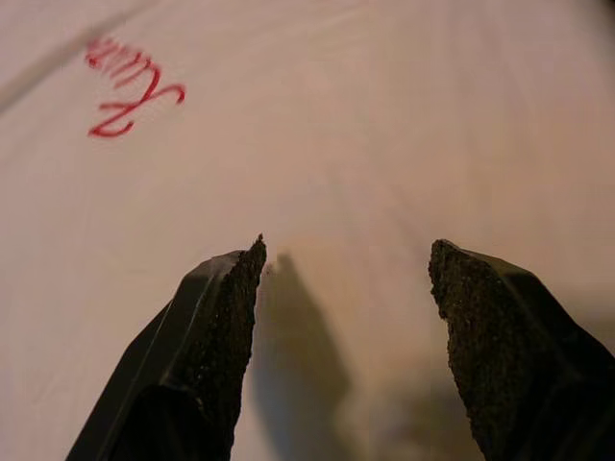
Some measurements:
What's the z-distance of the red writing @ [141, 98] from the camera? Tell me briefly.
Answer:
About 0.208 metres from the camera.
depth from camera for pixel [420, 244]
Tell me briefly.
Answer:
Looks like 0.120 metres.
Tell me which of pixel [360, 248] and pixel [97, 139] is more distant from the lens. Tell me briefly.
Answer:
Pixel [97, 139] is the farther one.
